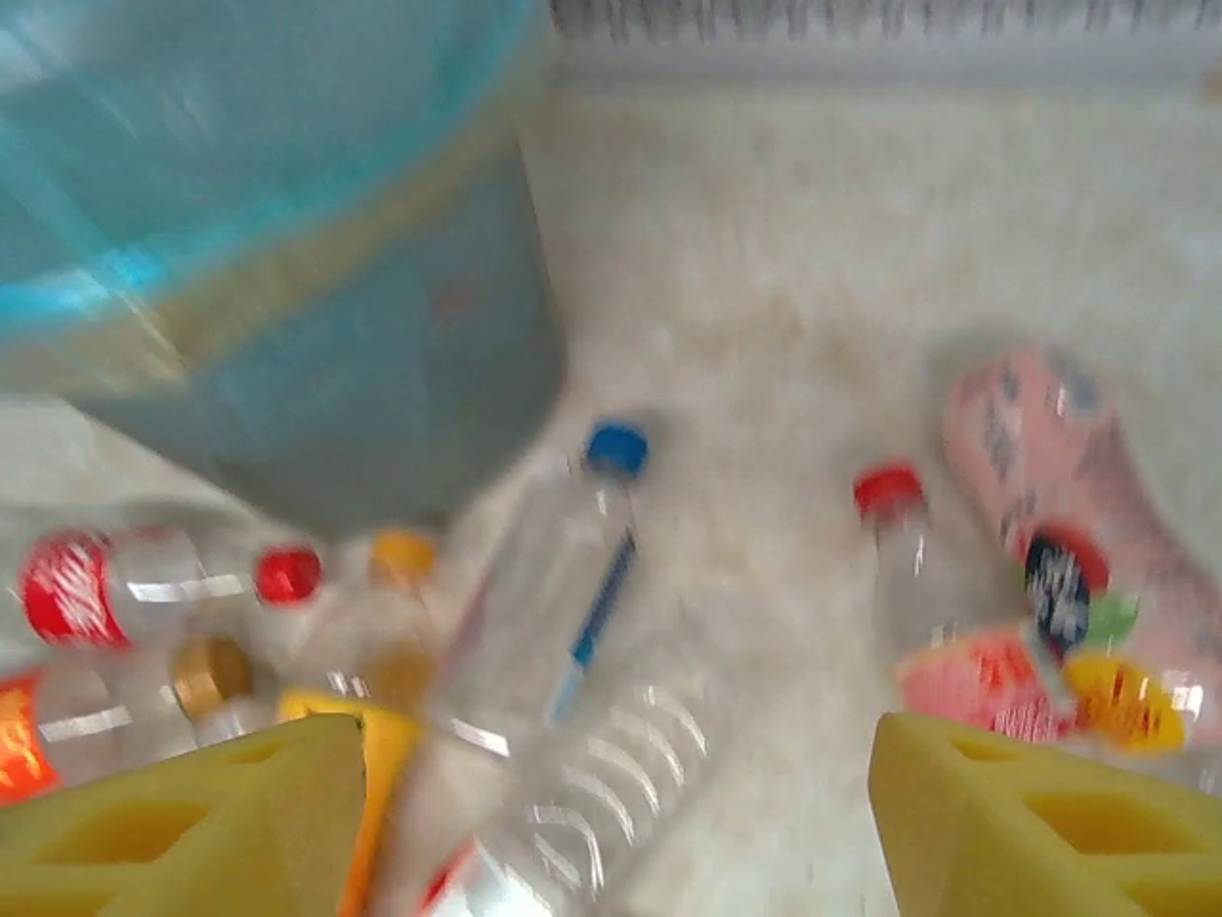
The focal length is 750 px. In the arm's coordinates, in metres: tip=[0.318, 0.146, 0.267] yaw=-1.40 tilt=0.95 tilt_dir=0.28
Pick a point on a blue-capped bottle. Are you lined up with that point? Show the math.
Blue-capped bottle: at (554, 610)
Where the gripper would land, going straight down: (707, 828)
Error right in the picture ≈ -0.061 m
Error up in the picture ≈ 0.090 m
Picture right, in the arm's axes = (cos(yaw), sin(yaw)) = (cos(-1.40), sin(-1.40)) = (0.170, -0.985)
Picture up, in the arm's axes = (-sin(yaw), cos(yaw)) = (0.985, 0.170)
Move = error right × picture right + error up × picture up = -0.061 × (0.170, -0.985) + 0.090 × (0.985, 0.170) = (0.078, 0.075) m
New position = tip + move = (0.318, 0.146) + (0.078, 0.075) = (0.396, 0.221) m
Distance to move = √(0.078² + 0.075²) = 0.108 m
Lined up (within 0.02 m)? 0.108 ≥ 0.02, so no
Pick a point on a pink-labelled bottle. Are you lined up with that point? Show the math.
Pink-labelled bottle: at (1043, 459)
Where the gripper would land, going straight down: (707, 828)
Error right in the picture ≈ 0.151 m
Error up in the picture ≈ 0.134 m
Picture right, in the arm's axes = (cos(yaw), sin(yaw)) = (cos(-1.40), sin(-1.40)) = (0.170, -0.985)
Picture up, in the arm's axes = (-sin(yaw), cos(yaw)) = (0.985, 0.170)
Move = error right × picture right + error up × picture up = 0.151 × (0.170, -0.985) + 0.134 × (0.985, 0.170) = (0.158, -0.126) m
New position = tip + move = (0.318, 0.146) + (0.158, -0.126) = (0.476, 0.020) m
Distance to move = √(0.158² + (-0.126)²) = 0.202 m
Lined up (within 0.02 m)? 0.202 ≥ 0.02, so no
